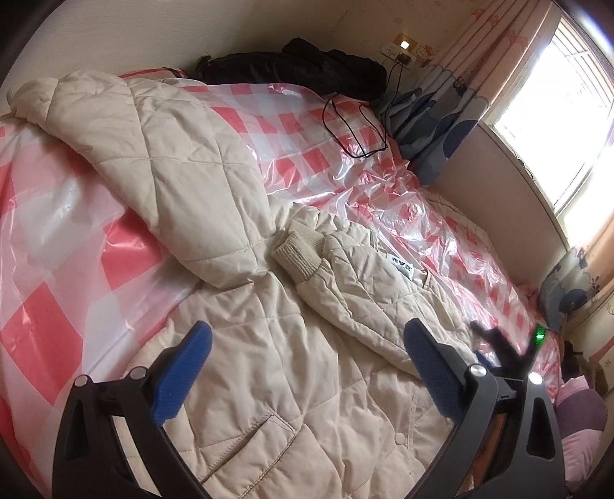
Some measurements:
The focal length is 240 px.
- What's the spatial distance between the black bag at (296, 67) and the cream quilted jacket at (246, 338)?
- 61.3 cm
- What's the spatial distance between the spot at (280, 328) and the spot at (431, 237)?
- 56.7 cm
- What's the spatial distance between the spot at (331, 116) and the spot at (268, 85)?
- 20.3 cm
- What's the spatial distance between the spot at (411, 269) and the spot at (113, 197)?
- 49.4 cm
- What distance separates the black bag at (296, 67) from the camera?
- 45.7 cm
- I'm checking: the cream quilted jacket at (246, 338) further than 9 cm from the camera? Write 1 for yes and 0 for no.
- 1
